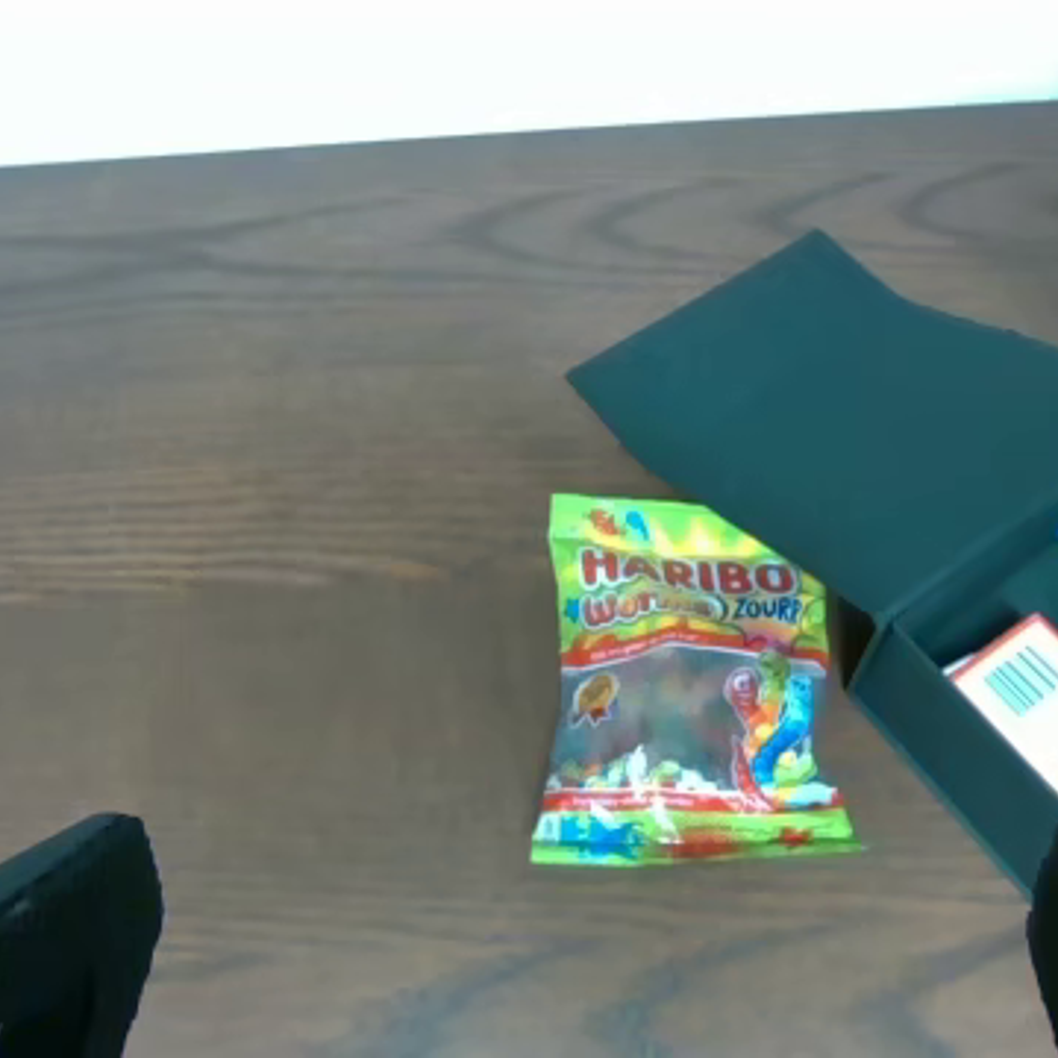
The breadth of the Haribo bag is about 4.8 inches.
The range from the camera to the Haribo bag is 17.6 inches.
